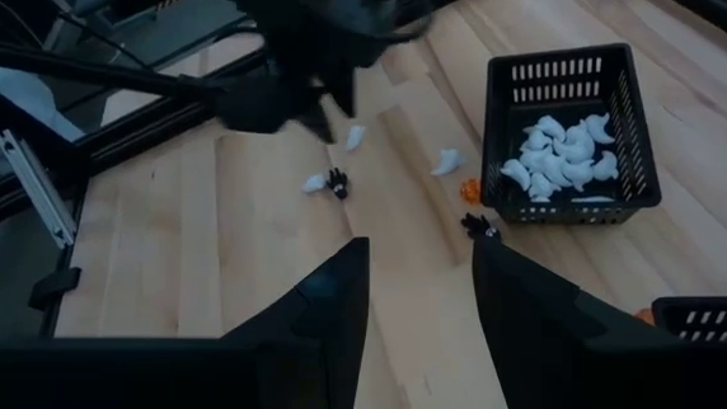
how far to the basket @ (566, 84) from the fingertips
I need it in inches.
Answer:
It measures 12.7 inches.
